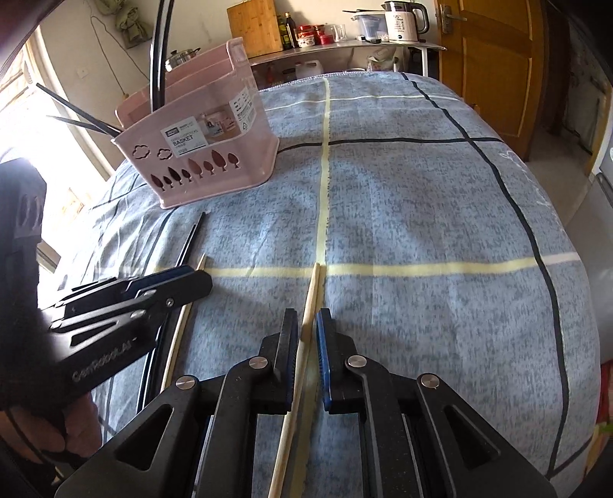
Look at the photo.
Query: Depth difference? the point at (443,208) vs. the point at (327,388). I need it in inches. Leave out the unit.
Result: 3.0
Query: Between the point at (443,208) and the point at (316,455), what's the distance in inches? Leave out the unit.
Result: 6.9
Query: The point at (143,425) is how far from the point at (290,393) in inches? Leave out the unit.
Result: 2.0
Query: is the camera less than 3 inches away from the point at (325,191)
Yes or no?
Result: No.
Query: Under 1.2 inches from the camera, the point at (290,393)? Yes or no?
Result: No.
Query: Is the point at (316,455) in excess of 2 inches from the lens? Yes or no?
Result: Yes.
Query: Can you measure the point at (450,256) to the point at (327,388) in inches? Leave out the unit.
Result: 4.4
